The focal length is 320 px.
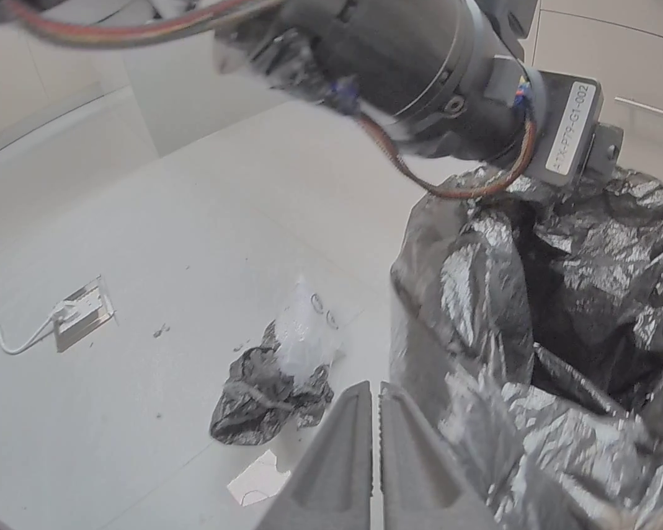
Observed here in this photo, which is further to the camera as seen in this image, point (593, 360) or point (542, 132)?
point (593, 360)

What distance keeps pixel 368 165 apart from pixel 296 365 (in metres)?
0.49

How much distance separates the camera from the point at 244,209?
622 mm

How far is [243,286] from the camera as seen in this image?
1.600 feet

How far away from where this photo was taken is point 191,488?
30.2 centimetres

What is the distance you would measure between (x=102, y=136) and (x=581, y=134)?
4.968ft

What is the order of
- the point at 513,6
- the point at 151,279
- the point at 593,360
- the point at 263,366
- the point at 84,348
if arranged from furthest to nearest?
the point at 151,279, the point at 84,348, the point at 263,366, the point at 593,360, the point at 513,6

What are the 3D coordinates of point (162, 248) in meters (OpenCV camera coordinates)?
(-0.318, -0.025, 0.575)

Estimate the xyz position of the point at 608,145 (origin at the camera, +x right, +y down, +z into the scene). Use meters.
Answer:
(0.124, -0.050, 0.106)

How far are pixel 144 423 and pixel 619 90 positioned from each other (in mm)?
818

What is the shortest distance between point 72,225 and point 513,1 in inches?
36.43

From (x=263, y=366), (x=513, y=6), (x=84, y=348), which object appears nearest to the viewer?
(x=513, y=6)

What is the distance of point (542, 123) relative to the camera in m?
0.11

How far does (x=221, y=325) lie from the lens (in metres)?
0.44

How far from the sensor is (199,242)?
22.57 inches

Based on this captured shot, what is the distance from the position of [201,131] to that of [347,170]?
0.52 meters

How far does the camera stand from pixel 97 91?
1629mm

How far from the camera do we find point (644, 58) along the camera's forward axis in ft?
0.89

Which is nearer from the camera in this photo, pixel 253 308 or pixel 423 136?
pixel 423 136

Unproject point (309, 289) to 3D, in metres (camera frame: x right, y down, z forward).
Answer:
(-0.025, 0.027, 0.367)

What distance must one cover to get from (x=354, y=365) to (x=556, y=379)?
239 mm

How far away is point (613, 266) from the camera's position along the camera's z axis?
0.538 ft

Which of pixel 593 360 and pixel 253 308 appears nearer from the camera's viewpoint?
pixel 593 360
